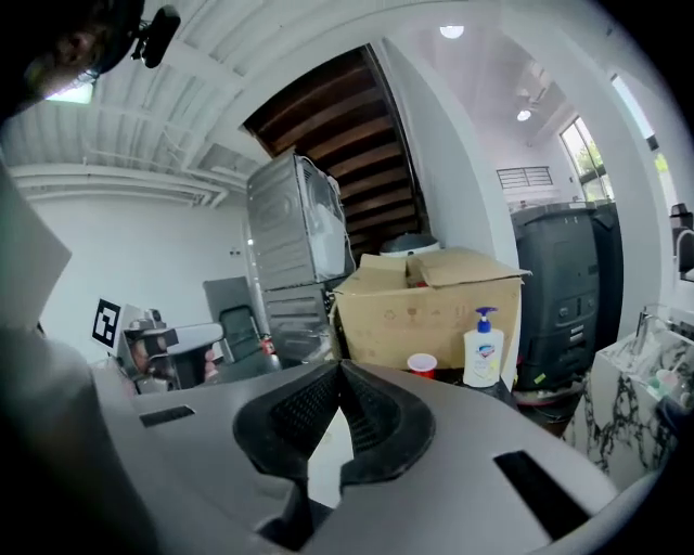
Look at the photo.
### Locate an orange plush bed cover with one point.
I can't answer that: there isn't an orange plush bed cover in the photo.

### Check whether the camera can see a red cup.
Yes

